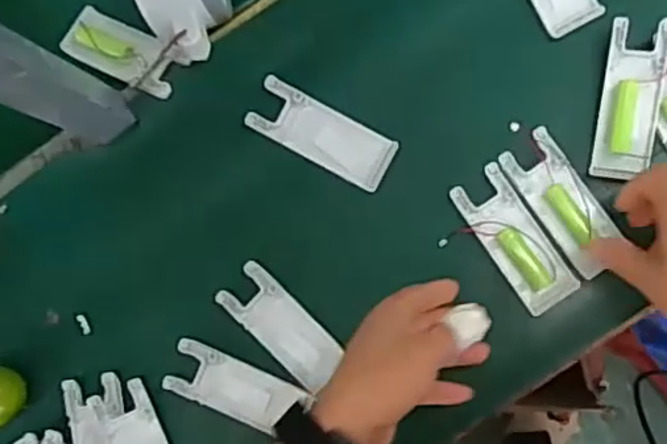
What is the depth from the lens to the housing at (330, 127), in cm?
54.5
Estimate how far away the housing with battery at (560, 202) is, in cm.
52.4
